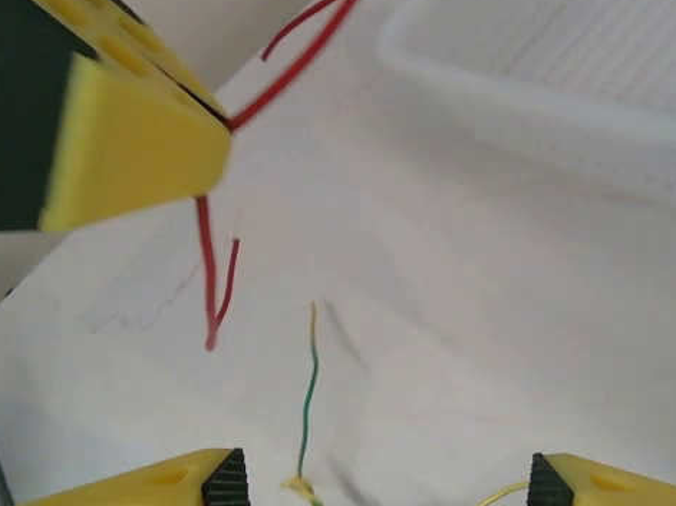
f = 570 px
Input: How much distance separates the camera from the spot at pixel 431,155?
Output: 17.0 inches
Input: Which is closer: the spot at pixel 581,392, the spot at pixel 432,370?
Output: the spot at pixel 581,392
Input: Is the spot at pixel 88,492 more than 2 inches from where the picture was taken? Reply YES or NO.
Output: YES
Input: Give me the range from the camera to the spot at pixel 503,154.
Output: 15.7 inches
Input: Can you tell how far the spot at pixel 271,429 is from the camera?
Output: 14.0 inches
Input: Where along the depth axis is the spot at pixel 307,142, counting from the camera?
Output: 20.2 inches
Input: How distant is the spot at pixel 88,492 from the spot at pixel 432,370?
Output: 10.6 inches
